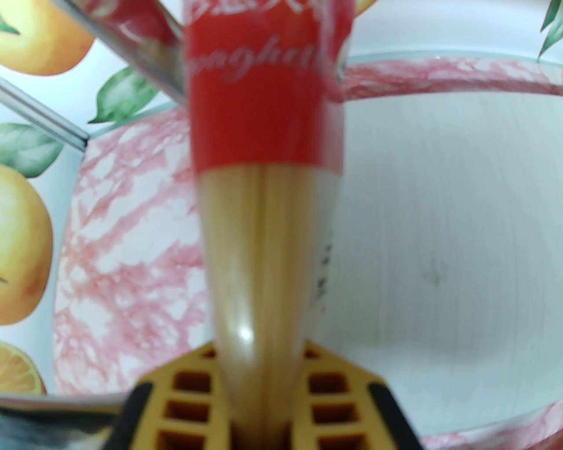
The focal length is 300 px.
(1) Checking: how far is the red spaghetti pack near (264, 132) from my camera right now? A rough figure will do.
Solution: 2 inches.
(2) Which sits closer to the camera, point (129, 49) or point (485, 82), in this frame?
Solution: Point (129, 49).
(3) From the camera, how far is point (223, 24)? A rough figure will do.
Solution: 2 inches.
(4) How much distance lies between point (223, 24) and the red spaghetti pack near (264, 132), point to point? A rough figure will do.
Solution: 1 inch.
